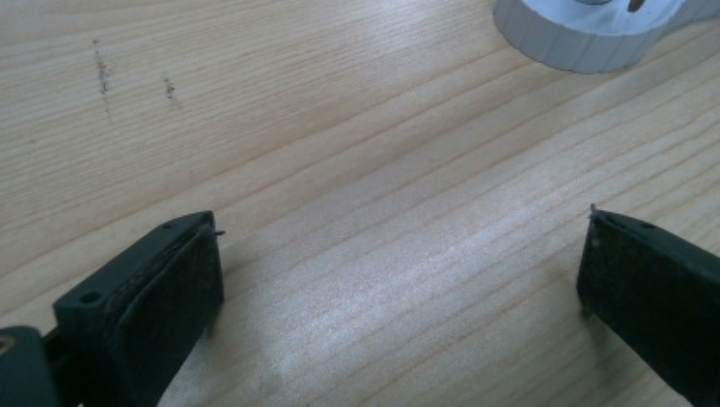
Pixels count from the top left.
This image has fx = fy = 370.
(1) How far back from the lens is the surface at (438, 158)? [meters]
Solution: The depth is 0.113 meters.
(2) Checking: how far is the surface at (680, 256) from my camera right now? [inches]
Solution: The camera is 2.5 inches from the surface at (680, 256).
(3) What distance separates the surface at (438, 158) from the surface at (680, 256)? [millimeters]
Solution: Looks like 63 millimeters.
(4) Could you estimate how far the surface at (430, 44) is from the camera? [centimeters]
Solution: Roughly 13.6 centimeters from the viewpoint.
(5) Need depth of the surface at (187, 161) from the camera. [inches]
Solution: Around 4.4 inches.
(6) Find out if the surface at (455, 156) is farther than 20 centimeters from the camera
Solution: no
